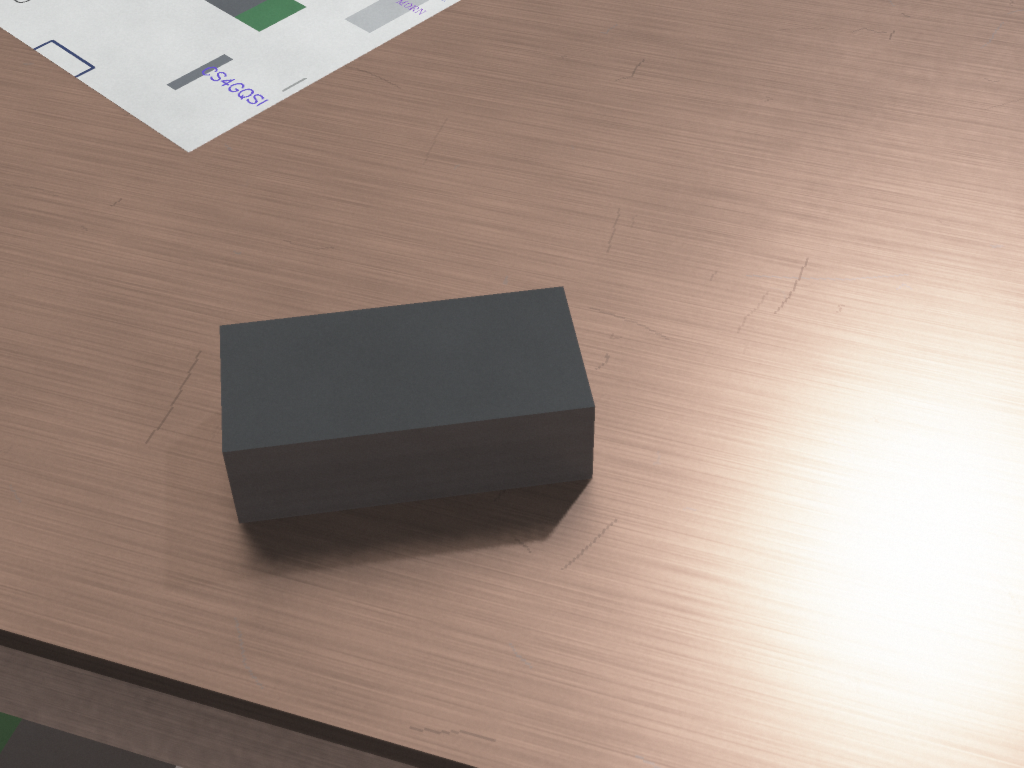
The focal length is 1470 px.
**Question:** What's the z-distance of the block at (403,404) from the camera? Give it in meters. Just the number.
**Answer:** 0.270

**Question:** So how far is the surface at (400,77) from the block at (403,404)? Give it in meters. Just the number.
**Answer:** 0.137

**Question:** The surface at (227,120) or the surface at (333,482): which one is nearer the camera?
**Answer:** surface at (333,482)

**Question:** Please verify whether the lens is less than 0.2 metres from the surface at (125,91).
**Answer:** no

